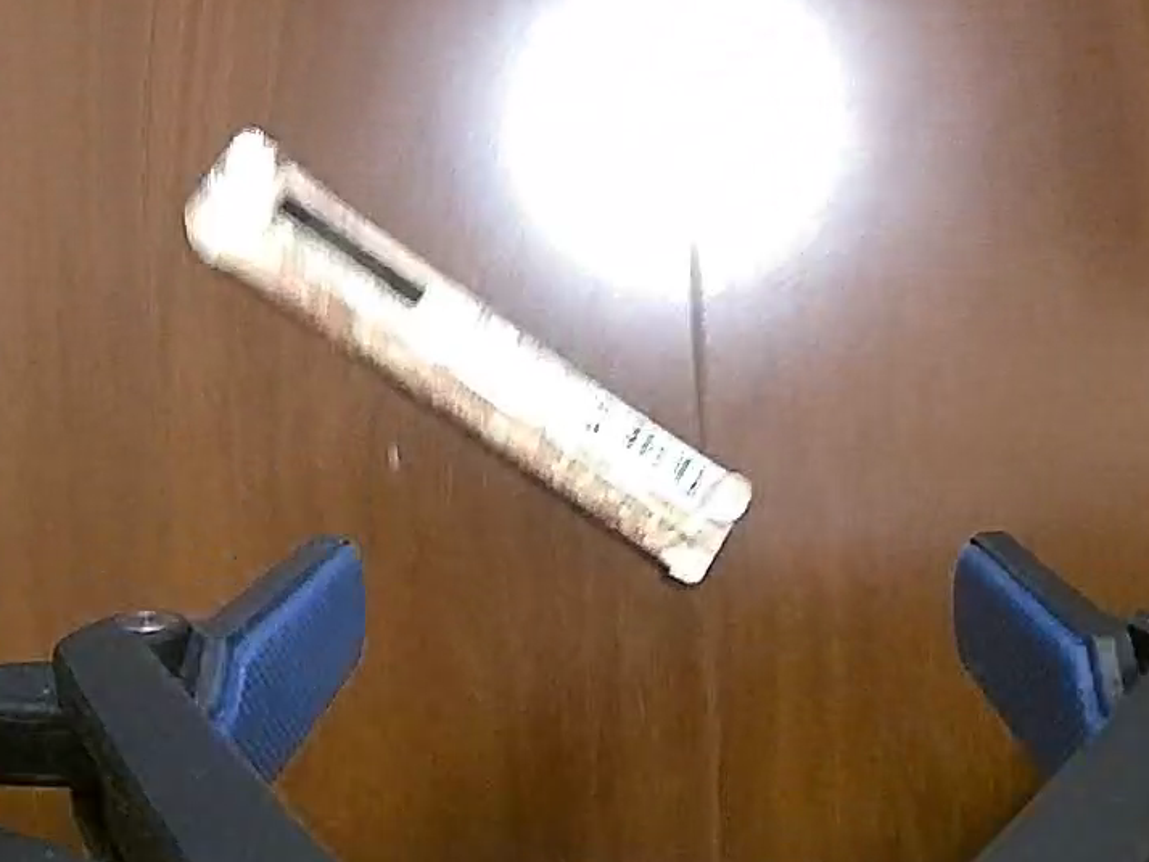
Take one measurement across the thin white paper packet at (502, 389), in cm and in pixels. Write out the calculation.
Real size ≈ 15.4 cm
Edges: (203, 176), (723, 547)
Size in pixels = √((723 − 203)² + (547 − 176)²) = 639 px
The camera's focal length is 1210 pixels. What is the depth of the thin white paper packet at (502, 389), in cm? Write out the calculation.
Distance = focal length × real size / size in pixels = 1210 × 15.4 / 639 = 29.2 cm
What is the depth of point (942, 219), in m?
0.316
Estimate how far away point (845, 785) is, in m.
0.287
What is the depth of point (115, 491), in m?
0.258
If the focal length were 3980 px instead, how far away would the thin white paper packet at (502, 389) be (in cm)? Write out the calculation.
Distance = focal length × real size / size in pixels = 3980 × 15.4 / 639 = 95.9 cm
